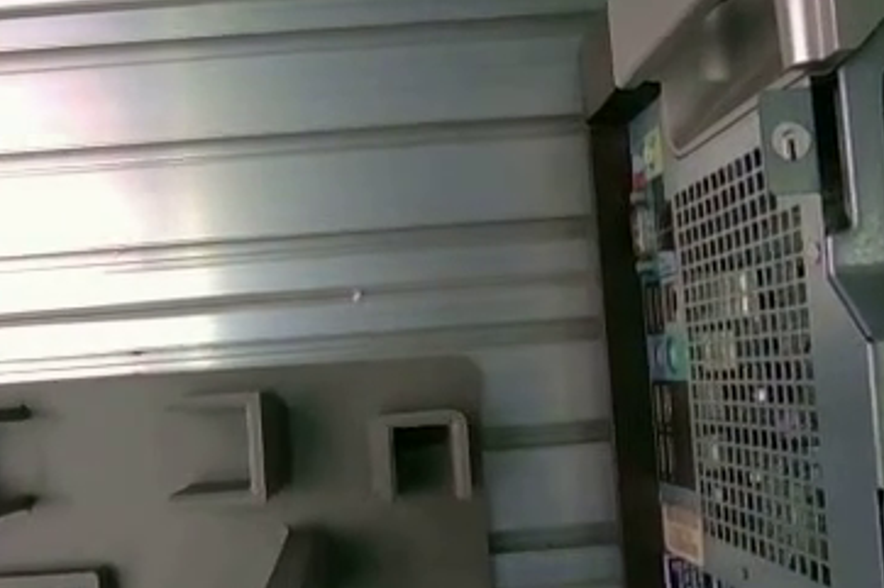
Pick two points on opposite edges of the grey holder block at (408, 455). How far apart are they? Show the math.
Actual size ≈ 3.3 cm
Endpoints: (372, 457), (470, 454)
Size in the image = √((470 - 372)² + (457 - 454)²) = 98 px
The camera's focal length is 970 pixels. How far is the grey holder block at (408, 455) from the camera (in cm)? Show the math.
Depth = focal length · actual size / size in the image = 970 · 3.3 / 98 = 32.7 cm
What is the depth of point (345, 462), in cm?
36.5
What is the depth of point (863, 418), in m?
0.21
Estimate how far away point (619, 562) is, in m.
0.37
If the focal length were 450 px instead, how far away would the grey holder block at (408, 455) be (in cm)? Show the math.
Depth = focal length · actual size / size in the image = 450 · 3.3 / 98 = 15.2 cm
